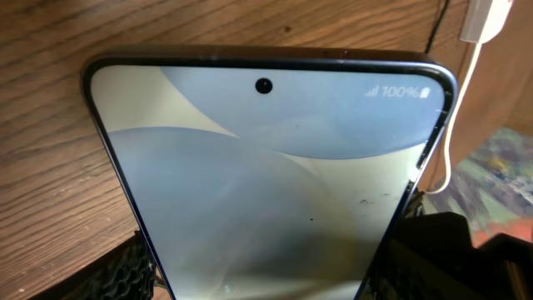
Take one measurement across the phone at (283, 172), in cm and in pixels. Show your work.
Actual span ≈ 7.6 cm
Endpoints: (117, 172), (420, 172)
Span in the image = 420 − 117 = 303 px
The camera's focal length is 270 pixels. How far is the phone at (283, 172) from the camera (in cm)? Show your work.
Distance from the camera = focal length × actual span ÷ span in the image = 270 × 7.6 ÷ 303 = 6.8 cm
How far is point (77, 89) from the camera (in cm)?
13.6
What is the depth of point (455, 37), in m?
0.331
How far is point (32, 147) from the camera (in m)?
0.136
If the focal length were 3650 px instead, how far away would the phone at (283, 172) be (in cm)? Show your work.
Distance from the camera = focal length × actual span ÷ span in the image = 3650 × 7.6 ÷ 303 = 91.6 cm
